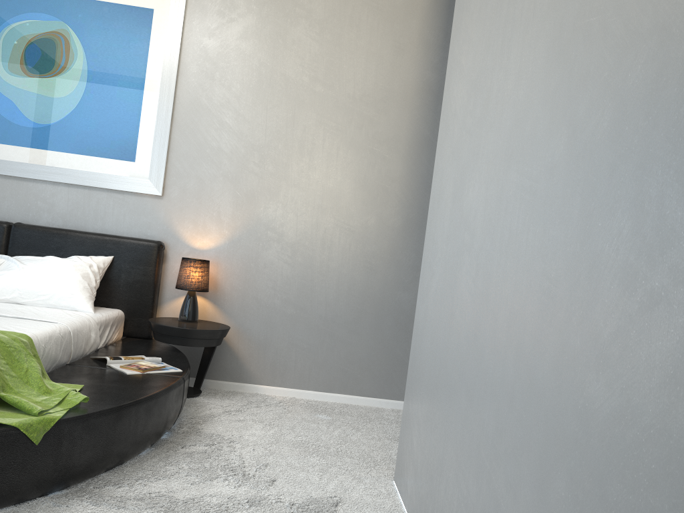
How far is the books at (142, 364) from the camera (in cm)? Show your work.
Endpoints: (90, 357), (181, 371)
Real span ≈ 47.1 cm
Span in the image = sqrt((181 - 90)^2 + (371 - 357)^2) = 92 px
Focal length ≈ 590 px
Depth = focal length * real span / span in the image = 590 * 47.1 / 92 = 302.1 cm
